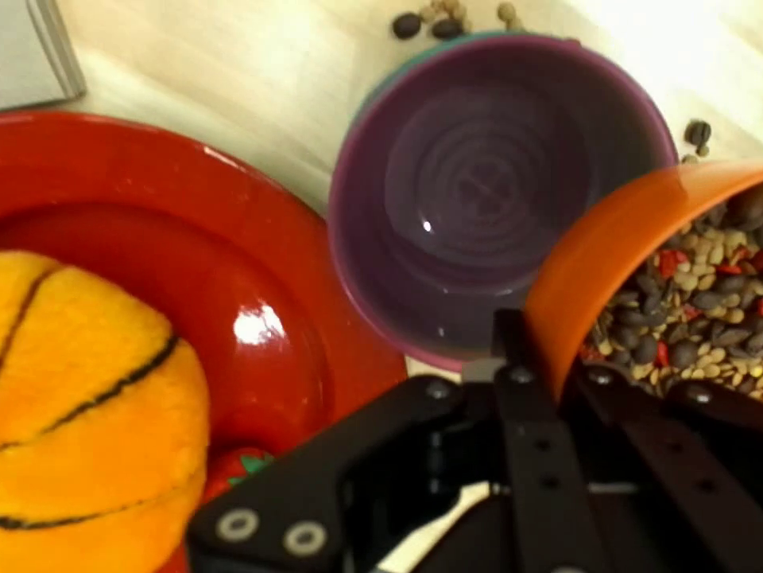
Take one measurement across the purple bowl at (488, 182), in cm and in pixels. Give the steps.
Physical size ≈ 11.4 cm
Edge pixels: (353, 300), (596, 53)
Apparent size = √((596 − 353)² + (300 − 53)²) = 346 px
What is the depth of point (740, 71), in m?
0.24
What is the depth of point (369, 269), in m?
0.23
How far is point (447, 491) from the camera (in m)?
0.12
